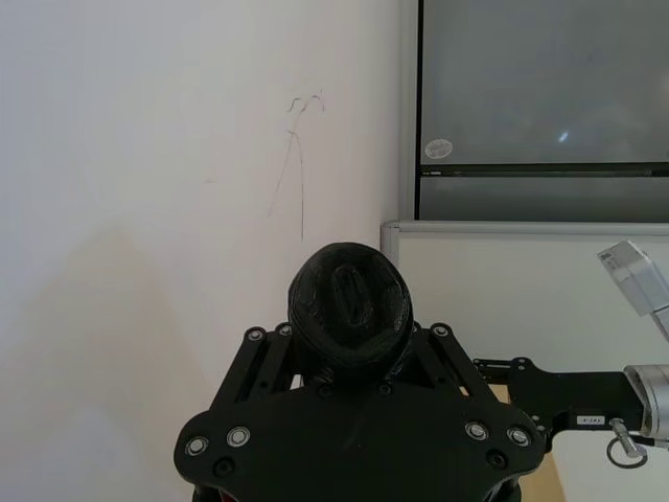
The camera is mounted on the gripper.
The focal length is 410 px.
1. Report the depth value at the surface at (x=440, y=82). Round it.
Estimated at 1.13 meters.
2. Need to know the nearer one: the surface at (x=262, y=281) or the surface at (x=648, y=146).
The surface at (x=262, y=281) is nearer the lens.
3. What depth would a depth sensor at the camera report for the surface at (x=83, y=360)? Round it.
0.20 meters.
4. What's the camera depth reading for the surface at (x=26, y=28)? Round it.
The surface at (x=26, y=28) sits about 0.16 meters away.
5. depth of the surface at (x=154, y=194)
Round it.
The depth is 0.24 meters.
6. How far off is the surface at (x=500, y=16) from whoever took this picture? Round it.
I'd say 1.08 meters.
